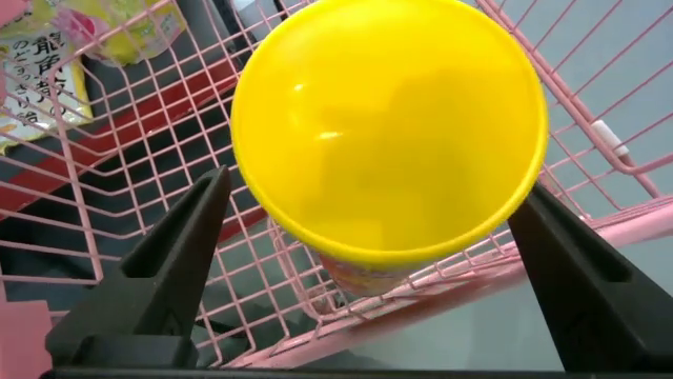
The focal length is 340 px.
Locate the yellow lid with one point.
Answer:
(389, 126)

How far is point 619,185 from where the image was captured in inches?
32.84

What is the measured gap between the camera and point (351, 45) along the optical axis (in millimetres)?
103

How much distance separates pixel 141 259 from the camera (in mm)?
87

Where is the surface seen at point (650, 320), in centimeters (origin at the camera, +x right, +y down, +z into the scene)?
(6.4, 2.5, 7.1)

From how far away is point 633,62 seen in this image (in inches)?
35.23

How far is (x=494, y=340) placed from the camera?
77.2cm

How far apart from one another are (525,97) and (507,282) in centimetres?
8.1

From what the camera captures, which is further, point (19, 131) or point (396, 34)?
point (19, 131)

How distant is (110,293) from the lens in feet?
0.25

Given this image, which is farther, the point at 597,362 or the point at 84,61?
the point at 84,61

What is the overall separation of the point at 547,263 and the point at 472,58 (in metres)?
0.06

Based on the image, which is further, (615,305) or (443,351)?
(443,351)

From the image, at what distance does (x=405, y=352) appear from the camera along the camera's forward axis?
782 millimetres

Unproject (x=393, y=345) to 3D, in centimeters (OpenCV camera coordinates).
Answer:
(13.3, 34.2, 78.7)

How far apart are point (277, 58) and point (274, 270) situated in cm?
81.4

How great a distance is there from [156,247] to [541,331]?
0.91 m

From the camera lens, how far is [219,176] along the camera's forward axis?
0.12m
